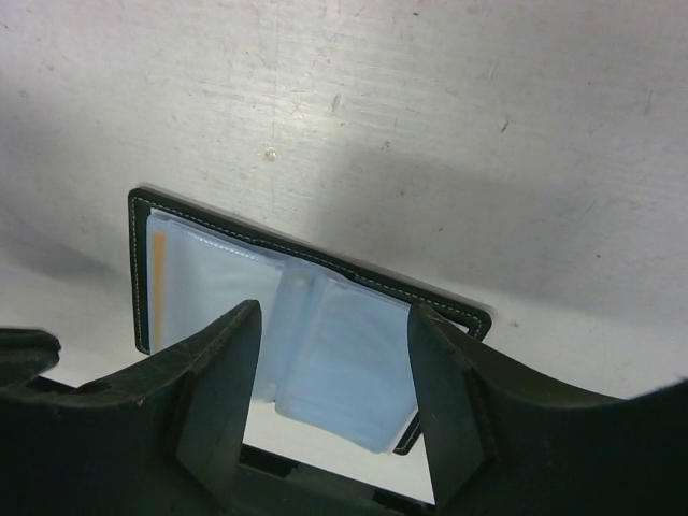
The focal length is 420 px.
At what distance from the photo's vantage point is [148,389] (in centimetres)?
7.0

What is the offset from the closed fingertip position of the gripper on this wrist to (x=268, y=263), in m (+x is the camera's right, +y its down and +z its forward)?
(-0.027, -0.016, 0.023)

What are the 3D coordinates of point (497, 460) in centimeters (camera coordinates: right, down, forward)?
(2.5, 3.3, 6.7)

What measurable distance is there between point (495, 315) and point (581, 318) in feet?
0.104

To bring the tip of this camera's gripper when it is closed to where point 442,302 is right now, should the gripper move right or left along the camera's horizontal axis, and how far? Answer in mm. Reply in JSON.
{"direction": "right", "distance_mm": 43}

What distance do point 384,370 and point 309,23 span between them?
14.4cm

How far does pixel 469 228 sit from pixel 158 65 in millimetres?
125

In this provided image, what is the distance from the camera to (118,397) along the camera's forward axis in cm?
6.4

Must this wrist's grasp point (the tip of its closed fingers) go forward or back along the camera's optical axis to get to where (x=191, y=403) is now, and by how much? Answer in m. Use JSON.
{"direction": "back", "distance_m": 0.070}

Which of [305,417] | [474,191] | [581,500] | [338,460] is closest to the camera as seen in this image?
[581,500]

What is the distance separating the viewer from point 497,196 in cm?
14.4

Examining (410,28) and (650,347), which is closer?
(410,28)

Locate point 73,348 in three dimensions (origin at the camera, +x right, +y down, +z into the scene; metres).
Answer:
(-0.162, 0.056, 0.254)

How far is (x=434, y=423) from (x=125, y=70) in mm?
157

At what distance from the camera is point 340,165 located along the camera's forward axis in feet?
0.498

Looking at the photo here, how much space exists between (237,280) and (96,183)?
0.075 metres

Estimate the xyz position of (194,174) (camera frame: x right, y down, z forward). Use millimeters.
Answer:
(-59, -33, 169)

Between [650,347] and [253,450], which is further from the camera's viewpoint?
[253,450]

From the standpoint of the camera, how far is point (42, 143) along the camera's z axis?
17.8cm

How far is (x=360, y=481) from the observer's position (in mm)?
256

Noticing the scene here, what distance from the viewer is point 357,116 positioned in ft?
0.464

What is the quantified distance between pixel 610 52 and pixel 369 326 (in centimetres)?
12.6

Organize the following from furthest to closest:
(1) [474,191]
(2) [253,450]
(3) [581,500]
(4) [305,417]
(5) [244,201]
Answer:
(2) [253,450] → (4) [305,417] → (5) [244,201] → (1) [474,191] → (3) [581,500]

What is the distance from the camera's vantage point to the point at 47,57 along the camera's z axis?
15.6 centimetres

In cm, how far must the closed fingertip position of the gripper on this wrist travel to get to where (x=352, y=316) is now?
3.5

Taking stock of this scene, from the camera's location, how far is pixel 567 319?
0.163m

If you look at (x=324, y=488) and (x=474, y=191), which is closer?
(x=474, y=191)
